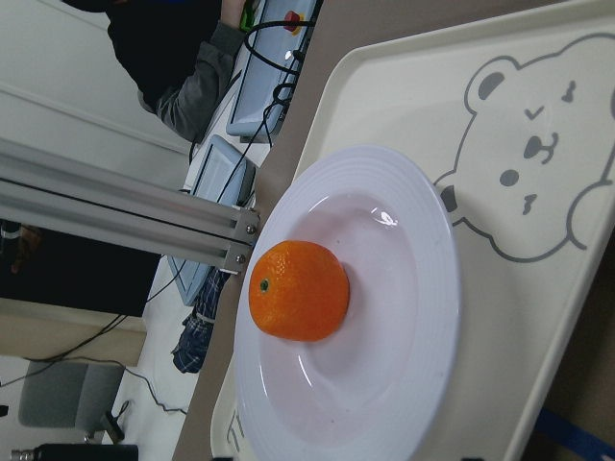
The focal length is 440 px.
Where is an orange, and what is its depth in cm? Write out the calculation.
Position in the image: (300, 288)
Endpoints: (249, 290), (349, 290)
Span in pixels = 349 - 249 = 100 px
Actual span ≈ 7.0 cm
Distance = focal length × actual span / span in pixels = 440 × 7.0 / 100 = 30.8 cm
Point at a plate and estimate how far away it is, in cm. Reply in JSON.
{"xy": [356, 394], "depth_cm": 28.4}
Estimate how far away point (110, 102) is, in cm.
204.4
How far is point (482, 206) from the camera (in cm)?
23.9
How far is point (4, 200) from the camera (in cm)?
34.7
